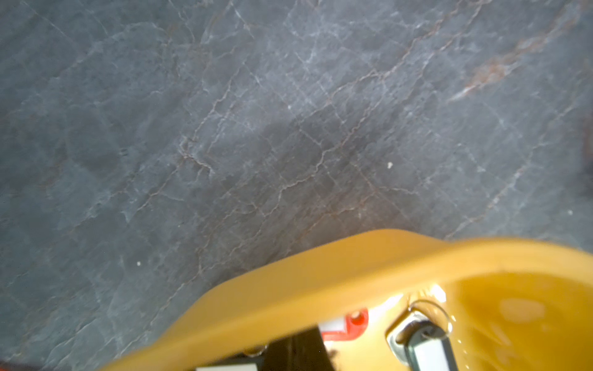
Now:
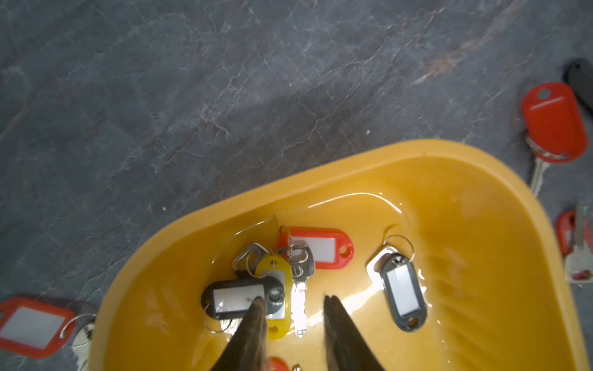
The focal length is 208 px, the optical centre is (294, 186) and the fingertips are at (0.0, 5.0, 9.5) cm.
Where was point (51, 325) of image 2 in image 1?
out of view
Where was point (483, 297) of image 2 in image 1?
out of view
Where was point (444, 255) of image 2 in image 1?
[492, 335]
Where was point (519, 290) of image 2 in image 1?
out of view
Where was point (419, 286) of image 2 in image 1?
[457, 367]
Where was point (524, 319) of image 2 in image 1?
out of view
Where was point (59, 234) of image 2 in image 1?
[20, 294]
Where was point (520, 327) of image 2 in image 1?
out of view
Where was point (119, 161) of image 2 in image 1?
[85, 207]
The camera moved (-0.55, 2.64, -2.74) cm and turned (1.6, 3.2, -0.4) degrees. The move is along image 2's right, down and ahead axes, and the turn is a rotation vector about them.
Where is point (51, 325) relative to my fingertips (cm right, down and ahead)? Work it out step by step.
In image 1: out of view, so can't triangulate
Depth by eye ≈ 11.8 cm
Right of the camera ≈ -13.9 cm
Down from the camera ≈ 7.4 cm
Offset = (right, down, depth) - fingertips = (-13.9, 7.4, 11.8) - (0.0, 5.0, 9.5) = (-13.9, 2.4, 2.3) cm
If I closed now, would that point be between the fingertips? no
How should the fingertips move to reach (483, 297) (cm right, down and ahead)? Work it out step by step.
In image 1: out of view, so can't triangulate
Depth by eye ≈ 10.7 cm
Right of the camera ≈ 9.8 cm
Down from the camera ≈ 5.4 cm
Offset = (right, down, depth) - fingertips = (9.8, 5.4, 10.7) - (0.0, 5.0, 9.5) = (9.8, 0.4, 1.2) cm
If I closed now, would that point be between the fingertips? no
